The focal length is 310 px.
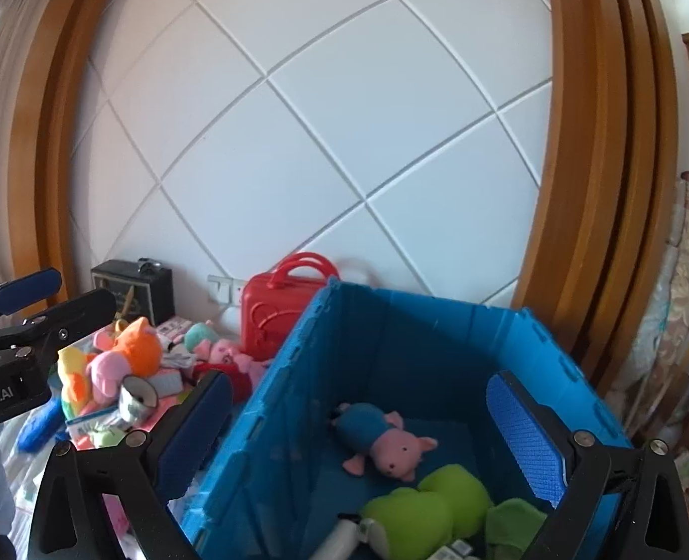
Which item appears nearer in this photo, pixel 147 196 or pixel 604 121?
pixel 604 121

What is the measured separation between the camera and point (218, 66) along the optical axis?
2.063 feet

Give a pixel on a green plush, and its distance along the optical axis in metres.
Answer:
(427,501), 0.332 metres

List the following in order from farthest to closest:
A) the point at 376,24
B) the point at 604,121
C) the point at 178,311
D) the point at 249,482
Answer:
the point at 178,311 > the point at 376,24 > the point at 604,121 > the point at 249,482

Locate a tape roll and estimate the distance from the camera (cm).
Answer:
[138,396], 40.2 cm

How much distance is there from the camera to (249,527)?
175 millimetres

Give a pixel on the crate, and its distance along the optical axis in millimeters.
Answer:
[286,391], 279 millimeters

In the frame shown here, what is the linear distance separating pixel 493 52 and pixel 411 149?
1.199ft

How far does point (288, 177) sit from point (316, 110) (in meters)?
0.181

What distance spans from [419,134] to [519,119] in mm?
276

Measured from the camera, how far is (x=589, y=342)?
0.644 metres

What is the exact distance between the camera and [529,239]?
0.658 metres

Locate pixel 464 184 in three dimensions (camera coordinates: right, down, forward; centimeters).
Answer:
(29.2, -23.4, 69.1)

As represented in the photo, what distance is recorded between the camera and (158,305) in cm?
76.7

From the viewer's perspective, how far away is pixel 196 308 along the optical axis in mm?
854

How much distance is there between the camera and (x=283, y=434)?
27.0 cm

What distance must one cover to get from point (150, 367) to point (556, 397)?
69.3 cm

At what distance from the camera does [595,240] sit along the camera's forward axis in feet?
1.802

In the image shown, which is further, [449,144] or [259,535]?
[449,144]

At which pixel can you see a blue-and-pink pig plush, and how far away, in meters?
(382, 436), 0.489 meters

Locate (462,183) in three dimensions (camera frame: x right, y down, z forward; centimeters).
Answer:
(28.6, -23.6, 69.0)
